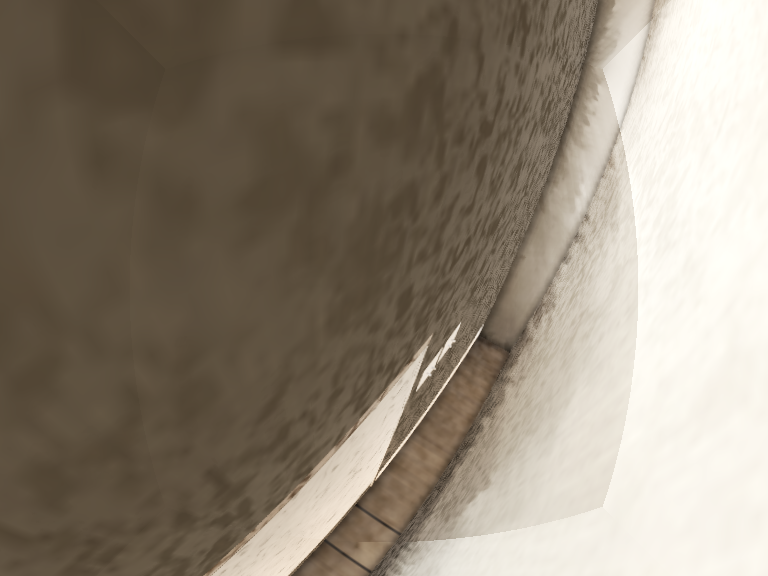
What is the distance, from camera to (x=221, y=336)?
0.358 feet

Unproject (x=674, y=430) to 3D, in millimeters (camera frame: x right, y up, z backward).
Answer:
(154, -76, -110)

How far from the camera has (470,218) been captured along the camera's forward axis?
336 mm

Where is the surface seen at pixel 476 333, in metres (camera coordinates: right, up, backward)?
(0.436, -0.214, -1.473)

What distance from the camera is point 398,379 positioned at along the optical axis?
42.1 centimetres

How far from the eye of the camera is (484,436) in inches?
30.36

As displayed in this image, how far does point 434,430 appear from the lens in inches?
49.95

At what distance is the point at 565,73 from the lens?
1.673ft

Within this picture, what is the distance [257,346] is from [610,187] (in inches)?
36.36

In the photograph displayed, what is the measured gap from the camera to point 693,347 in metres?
0.13

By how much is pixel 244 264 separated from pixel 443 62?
14.1 cm

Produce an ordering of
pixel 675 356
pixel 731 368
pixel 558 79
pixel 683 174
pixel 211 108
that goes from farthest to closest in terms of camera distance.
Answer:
pixel 558 79 > pixel 683 174 > pixel 675 356 > pixel 731 368 > pixel 211 108

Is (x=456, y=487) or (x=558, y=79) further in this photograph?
(x=456, y=487)

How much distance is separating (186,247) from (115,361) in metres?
0.04

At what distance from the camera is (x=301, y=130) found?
0.313 feet

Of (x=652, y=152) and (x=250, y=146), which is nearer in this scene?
(x=250, y=146)

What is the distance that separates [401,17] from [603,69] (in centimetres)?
119.9

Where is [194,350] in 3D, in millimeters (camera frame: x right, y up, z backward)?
(-67, -22, -100)

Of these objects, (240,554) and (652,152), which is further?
(652,152)

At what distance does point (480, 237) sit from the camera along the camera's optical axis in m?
0.43

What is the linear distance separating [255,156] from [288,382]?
0.12m

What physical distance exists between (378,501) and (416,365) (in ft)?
2.81

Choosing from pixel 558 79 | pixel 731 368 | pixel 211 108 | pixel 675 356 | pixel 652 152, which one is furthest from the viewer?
pixel 558 79
